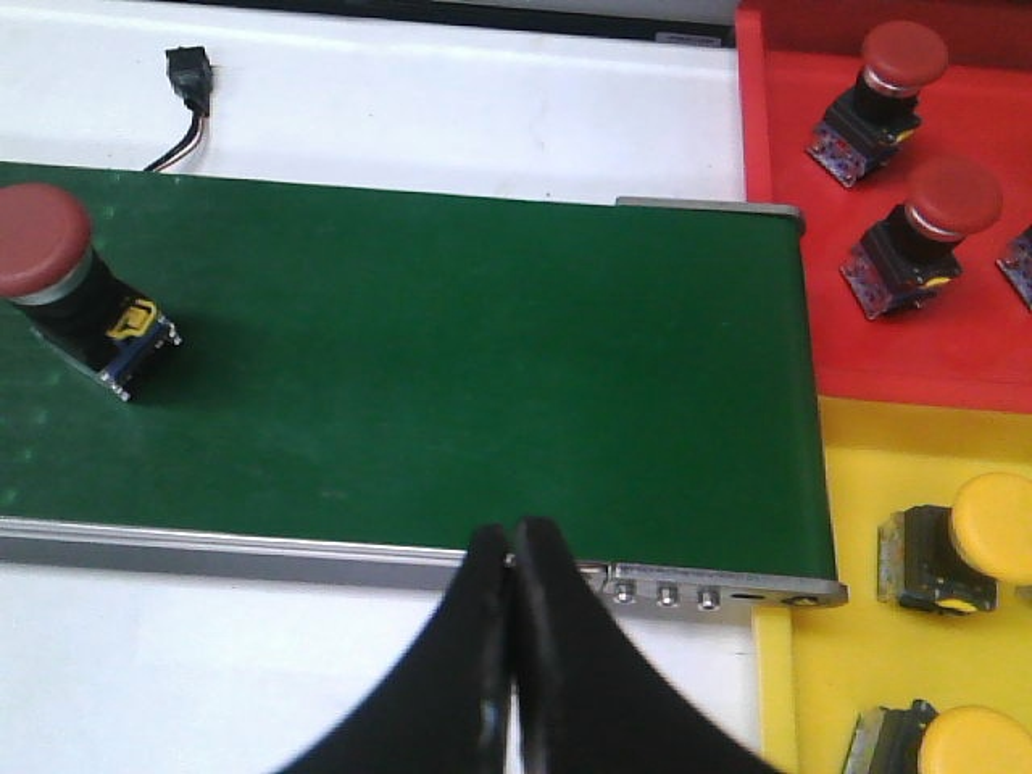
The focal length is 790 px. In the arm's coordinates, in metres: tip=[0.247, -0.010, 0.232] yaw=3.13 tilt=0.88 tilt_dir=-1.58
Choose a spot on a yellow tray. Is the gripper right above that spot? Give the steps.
Yellow tray: pixel (840, 661)
Going straight down, the gripper lands at: (530, 734)
Gap right in the picture: about 0.123 m
Gap up in the picture: about 0.025 m
Picture right, in the arm's axes = (cos(yaw), sin(yaw)) = (cos(3.13), sin(3.13)) = (-1.000, 0.012)
Picture up, in the arm's axes = (-sin(yaw), cos(yaw)) = (-0.012, -1.000)
Move = gap right * picture right + gap up * picture up = 0.123 * (-1.000, 0.012) + 0.025 * (-0.012, -1.000) = (-0.123, -0.024) m
Goal = tip + move = (0.247, -0.010) + (-0.123, -0.024) = (0.124, -0.034) m
Distance to move = sqrt((-0.123)^2 + (-0.024)^2) = 0.125 m
Lined up (within 0.02 m)? 0.125 >= 0.02, so no
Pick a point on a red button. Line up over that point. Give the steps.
Red button: pixel (44, 224)
Going straight down, the gripper lands at: (530, 734)
Gap right in the picture: about -0.138 m
Gap up in the picture: about 0.122 m
Picture right, in the arm's axes = (cos(yaw), sin(yaw)) = (cos(3.13), sin(3.13)) = (-1.000, 0.012)
Picture up, in the arm's axes = (-sin(yaw), cos(yaw)) = (-0.012, -1.000)
Move = gap right * picture right + gap up * picture up = -0.138 * (-1.000, 0.012) + 0.122 * (-0.012, -1.000) = (0.137, -0.124) m
Goal = tip + move = (0.247, -0.010) + (0.137, -0.124) = (0.384, -0.134) m
Distance to move = sqrt(0.137^2 + (-0.124)^2) = 0.185 m
Lined up to begin with (within 0.02 m)? 0.185 >= 0.02, so no
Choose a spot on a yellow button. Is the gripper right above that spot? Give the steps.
Yellow button: pixel (990, 523)
Going straight down, the gripper lands at: (530, 734)
Gap right in the picture: about 0.153 m
Gap up in the picture: about 0.056 m
Picture right, in the arm's axes = (cos(yaw), sin(yaw)) = (cos(3.13), sin(3.13)) = (-1.000, 0.012)
Picture up, in the arm's axes = (-sin(yaw), cos(yaw)) = (-0.012, -1.000)
Move = gap right * picture right + gap up * picture up = 0.153 * (-1.000, 0.012) + 0.056 * (-0.012, -1.000) = (-0.154, -0.054) m
Goal = tip + move = (0.247, -0.010) + (-0.154, -0.054) = (0.093, -0.064) m
Distance to move = sqrt((-0.154)^2 + (-0.054)^2) = 0.163 m
Lined up (within 0.02 m)? 0.163 >= 0.02, so no
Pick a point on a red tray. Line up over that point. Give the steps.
Red tray: pixel (958, 350)
Going straight down, the gripper lands at: (530, 734)
Gap right in the picture: about 0.205 m
Gap up in the picture: about 0.163 m
Picture right, in the arm's axes = (cos(yaw), sin(yaw)) = (cos(3.13), sin(3.13)) = (-1.000, 0.012)
Picture up, in the arm's axes = (-sin(yaw), cos(yaw)) = (-0.012, -1.000)
Move = gap right * picture right + gap up * picture up = 0.205 * (-1.000, 0.012) + 0.163 * (-0.012, -1.000) = (-0.207, -0.161) m
Goal = tip + move = (0.247, -0.010) + (-0.207, -0.161) = (0.040, -0.171) m
Distance to move = sqrt((-0.207)^2 + (-0.161)^2) = 0.262 m
Lined up to begin with (within 0.02 m)? 0.262 >= 0.02, so no
